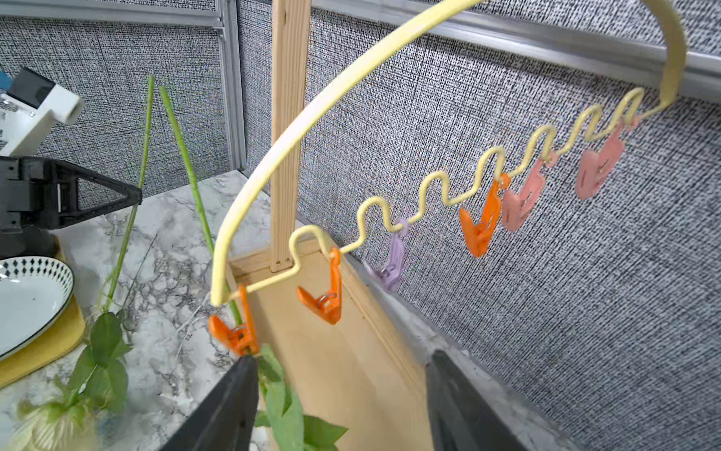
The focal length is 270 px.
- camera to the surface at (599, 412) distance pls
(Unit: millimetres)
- 421 millimetres
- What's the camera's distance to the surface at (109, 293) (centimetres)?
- 46.9 centimetres
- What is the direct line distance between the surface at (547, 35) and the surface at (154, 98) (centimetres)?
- 80.7 centimetres
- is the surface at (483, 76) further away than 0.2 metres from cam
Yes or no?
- yes
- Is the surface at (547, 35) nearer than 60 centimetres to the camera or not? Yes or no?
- yes
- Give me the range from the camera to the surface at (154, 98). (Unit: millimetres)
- 648 millimetres
